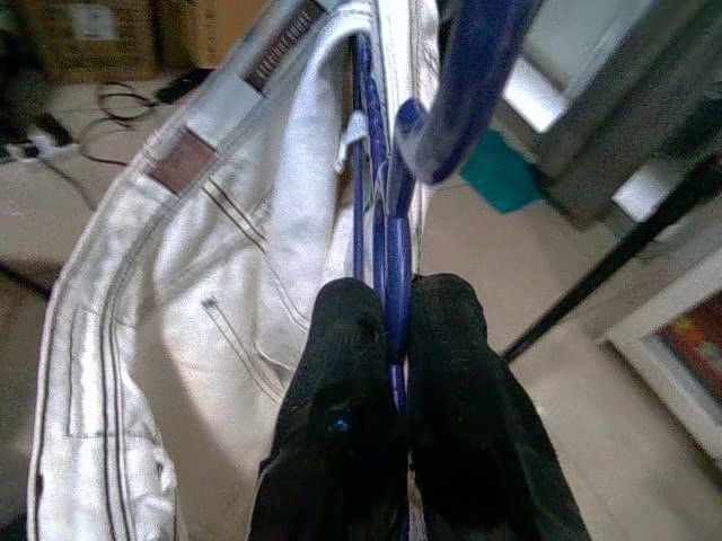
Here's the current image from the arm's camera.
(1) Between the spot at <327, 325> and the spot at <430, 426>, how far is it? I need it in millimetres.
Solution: 23
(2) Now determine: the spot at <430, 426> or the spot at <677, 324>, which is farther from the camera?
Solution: spot at <677, 324>
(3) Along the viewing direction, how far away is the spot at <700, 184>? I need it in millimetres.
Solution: 441
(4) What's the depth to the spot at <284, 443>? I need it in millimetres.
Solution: 61
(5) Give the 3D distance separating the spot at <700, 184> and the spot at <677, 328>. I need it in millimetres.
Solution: 748
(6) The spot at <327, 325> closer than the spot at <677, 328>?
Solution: yes
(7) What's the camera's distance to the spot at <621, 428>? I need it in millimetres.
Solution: 1013
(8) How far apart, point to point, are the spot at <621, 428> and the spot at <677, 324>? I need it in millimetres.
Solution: 272
